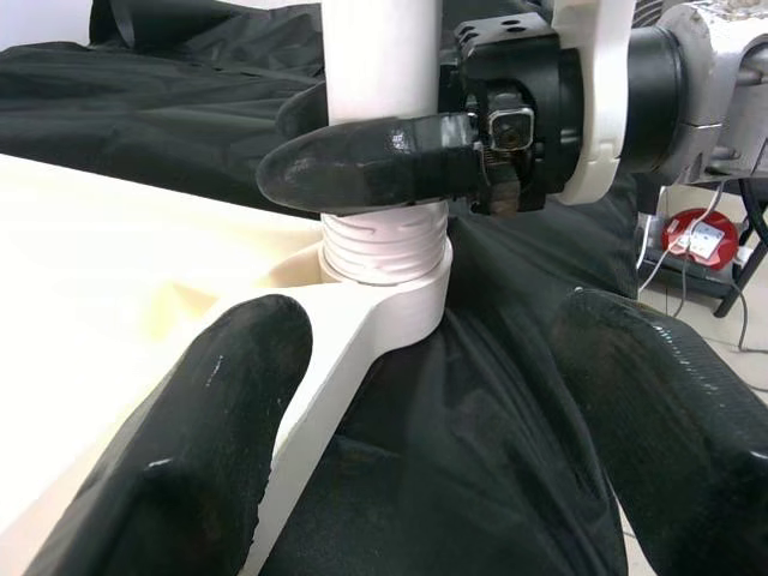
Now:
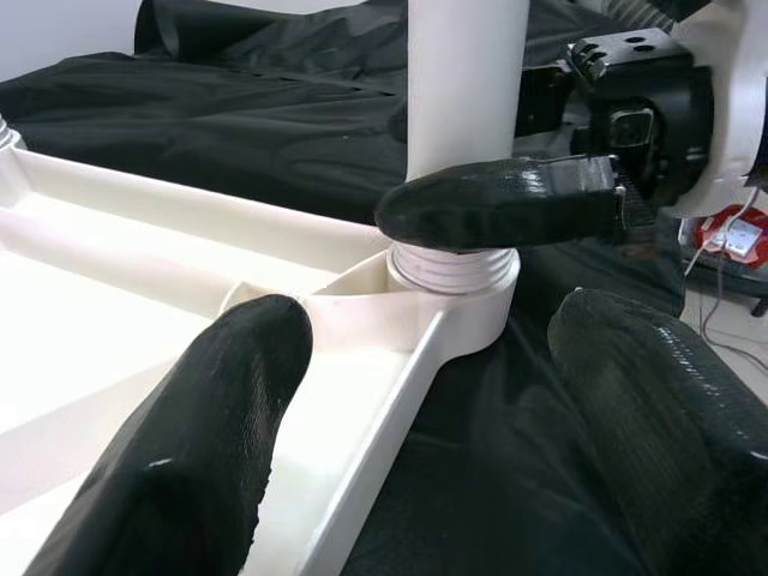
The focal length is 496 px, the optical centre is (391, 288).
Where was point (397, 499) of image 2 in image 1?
[326, 513]
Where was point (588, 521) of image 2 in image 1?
[525, 532]
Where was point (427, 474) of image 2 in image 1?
[360, 485]
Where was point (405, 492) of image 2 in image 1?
[335, 505]
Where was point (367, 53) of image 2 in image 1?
hidden
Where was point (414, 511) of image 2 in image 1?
[343, 525]
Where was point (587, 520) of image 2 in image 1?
[524, 531]
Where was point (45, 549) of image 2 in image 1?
on the gripper
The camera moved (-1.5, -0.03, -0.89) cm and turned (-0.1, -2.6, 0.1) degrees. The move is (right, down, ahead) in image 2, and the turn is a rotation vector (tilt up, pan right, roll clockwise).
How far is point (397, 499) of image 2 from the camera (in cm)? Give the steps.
In image 1: (326, 513)
Lens distortion: small
Without the rotation = (326, 513) rotated by (0.1, 2.6, -0.1) degrees = (349, 511)
Disparity in x = 349 − 397 = -48 px
Pixels from centre = 349 − 391 = -42 px
Depth = (focal length × move right − pixels from centre × move ahead) / disparity = (496 × (-1.5) − (-42) × (-0.89)) / (-48) = (-744 − 37.38) / (-48) = -781.38 / (-48) = 16.3 cm
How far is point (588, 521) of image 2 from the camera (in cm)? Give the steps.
In image 1: (525, 532)
Lens distortion: small
Without the rotation = (525, 532) rotated by (0.1, 2.6, -0.1) degrees = (550, 534)
Disparity in x = 550 − 588 = -38 px
Pixels from centre = 550 − 391 = 159 px
Depth = (focal length × move right − pixels from centre × move ahead) / disparity = (496 × (-1.5) − 159 × (-0.89)) / (-38) = (-744 − (-141.51)) / (-38) = -602.49 / (-38) = 15.9 cm
